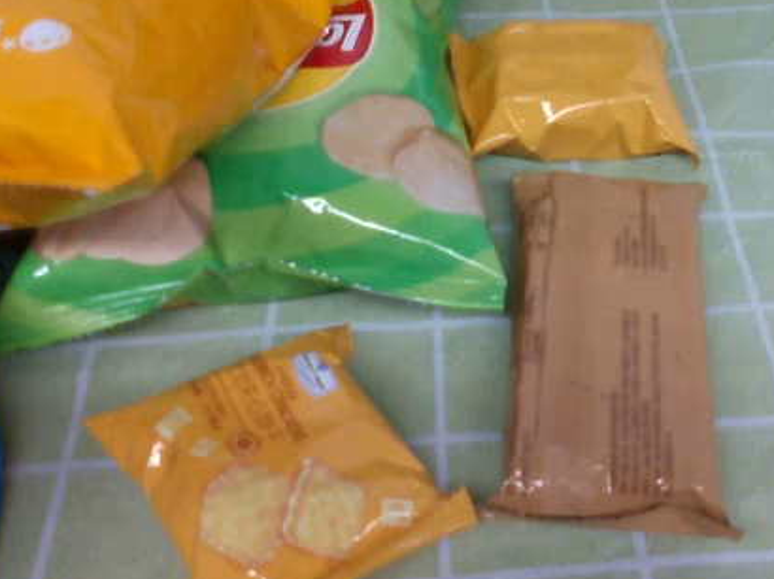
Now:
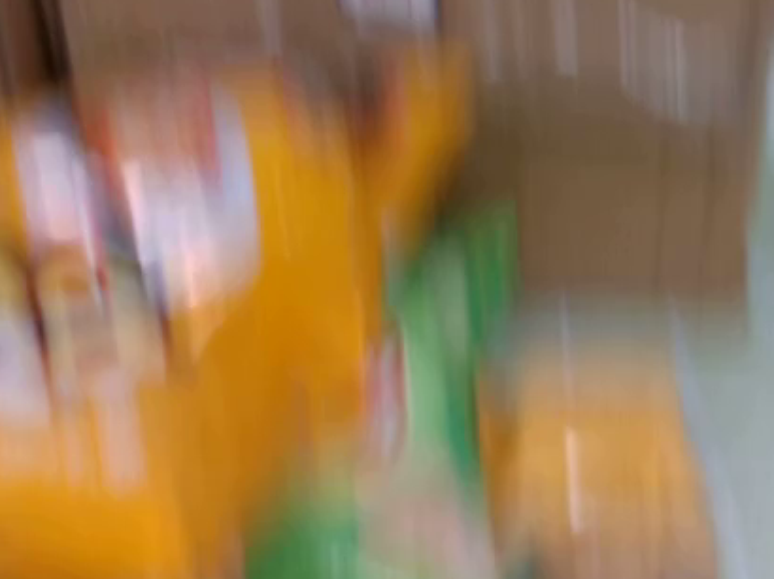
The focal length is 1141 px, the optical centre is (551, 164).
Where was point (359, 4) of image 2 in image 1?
out of view
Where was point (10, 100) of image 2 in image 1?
out of view
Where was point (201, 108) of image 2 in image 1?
out of view
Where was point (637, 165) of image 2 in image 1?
out of view
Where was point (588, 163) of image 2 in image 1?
out of view
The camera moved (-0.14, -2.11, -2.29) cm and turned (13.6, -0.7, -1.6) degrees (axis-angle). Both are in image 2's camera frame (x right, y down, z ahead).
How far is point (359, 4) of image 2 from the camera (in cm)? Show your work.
In image 1: out of view, so can't triangulate
Depth by eye ~ 43.8 cm
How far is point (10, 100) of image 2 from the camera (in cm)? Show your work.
In image 1: out of view, so can't triangulate
Depth by eye ~ 45.3 cm
